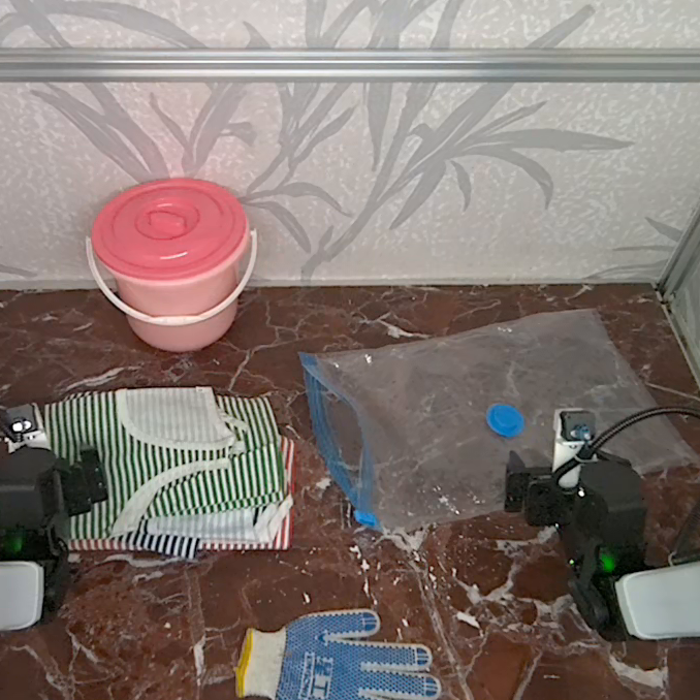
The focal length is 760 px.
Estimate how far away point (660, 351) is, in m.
1.153
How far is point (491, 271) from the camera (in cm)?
126.9
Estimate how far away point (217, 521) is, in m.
0.933
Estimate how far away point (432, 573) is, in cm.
92.2
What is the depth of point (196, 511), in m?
0.923
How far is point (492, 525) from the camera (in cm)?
96.6
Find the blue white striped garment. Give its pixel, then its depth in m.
(177, 537), 0.920 m
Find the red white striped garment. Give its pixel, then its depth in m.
(289, 455), 1.020 m
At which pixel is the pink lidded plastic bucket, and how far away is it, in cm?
(175, 257), 101.0 cm
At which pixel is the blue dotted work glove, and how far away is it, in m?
(318, 669), 0.848 m
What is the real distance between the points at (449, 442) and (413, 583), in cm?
21.7
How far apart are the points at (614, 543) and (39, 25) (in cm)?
87.8
